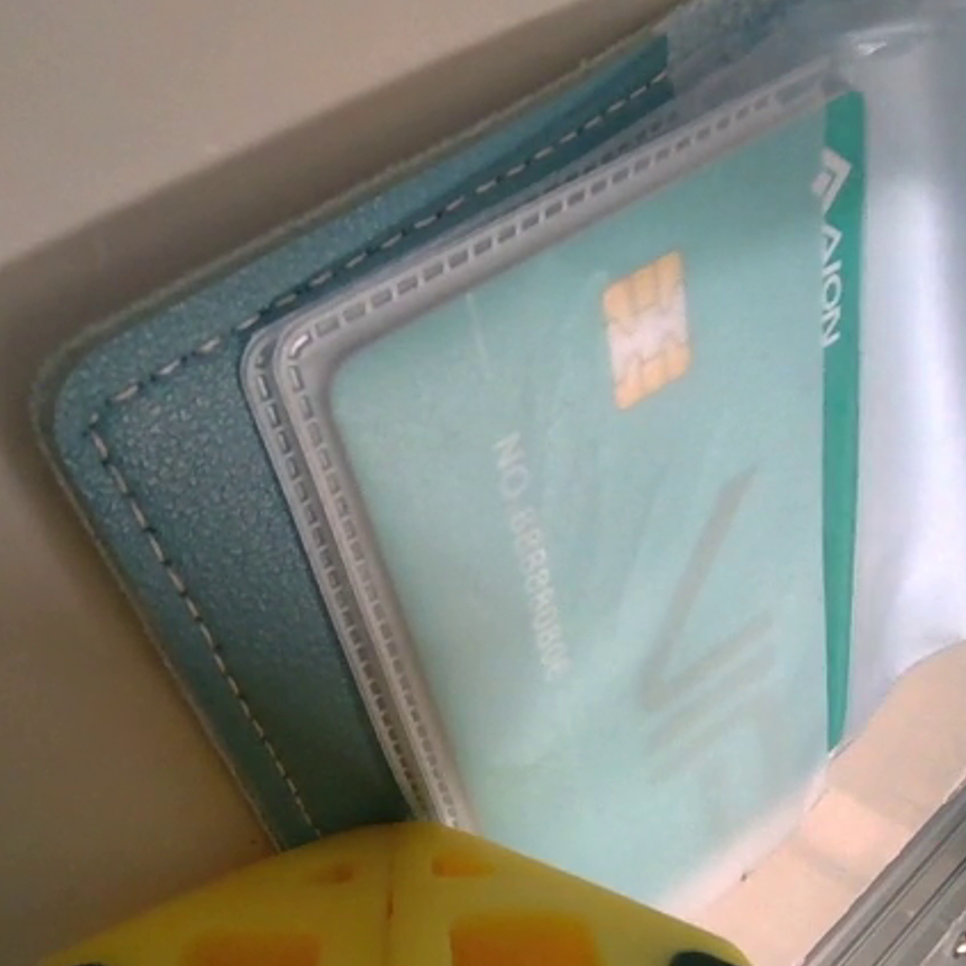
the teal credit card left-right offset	right: 15 millimeters
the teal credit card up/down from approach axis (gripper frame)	up: 46 millimeters
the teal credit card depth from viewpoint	74 millimeters
